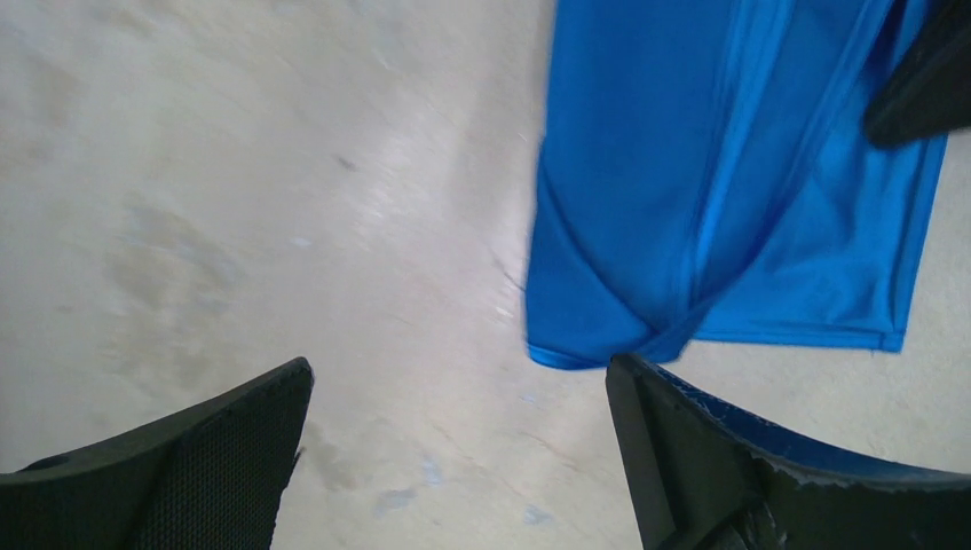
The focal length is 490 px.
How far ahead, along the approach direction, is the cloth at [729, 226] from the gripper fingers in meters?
0.080 metres
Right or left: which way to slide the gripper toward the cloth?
right
